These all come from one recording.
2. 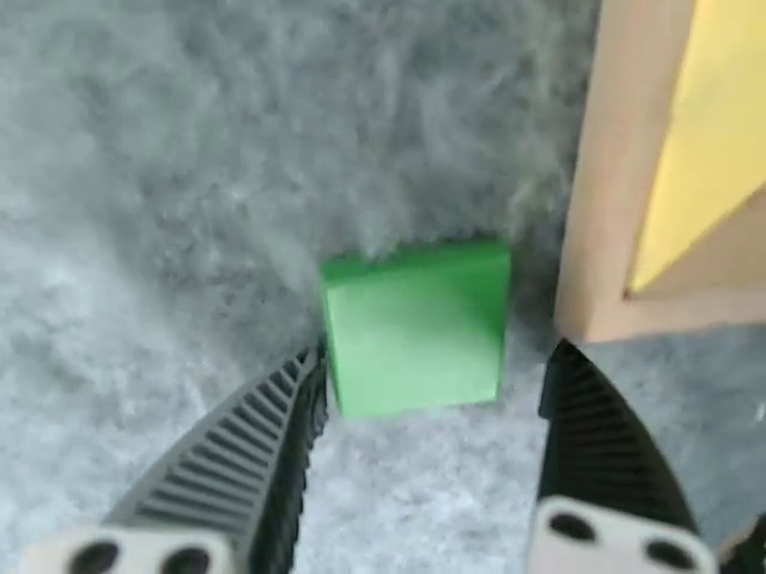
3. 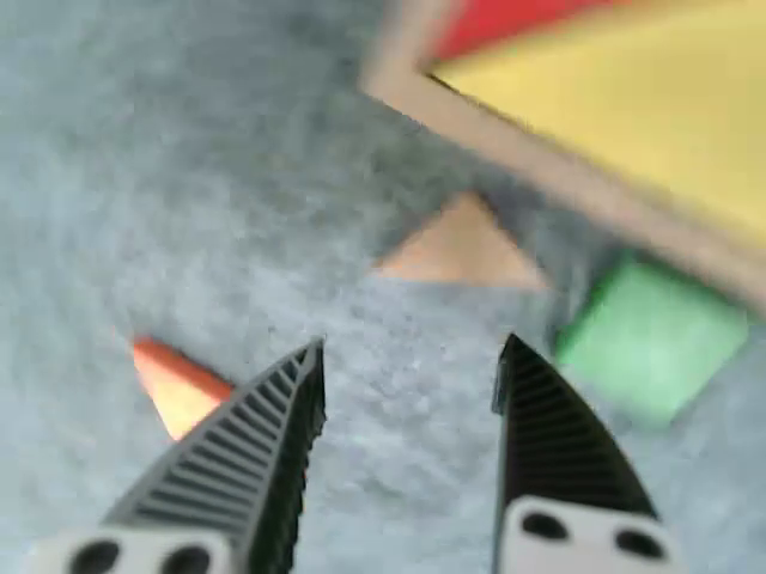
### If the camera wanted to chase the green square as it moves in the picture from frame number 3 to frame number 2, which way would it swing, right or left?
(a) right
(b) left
(b) left

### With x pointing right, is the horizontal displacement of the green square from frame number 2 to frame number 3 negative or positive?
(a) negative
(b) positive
(b) positive

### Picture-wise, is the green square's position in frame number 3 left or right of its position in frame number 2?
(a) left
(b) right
(b) right

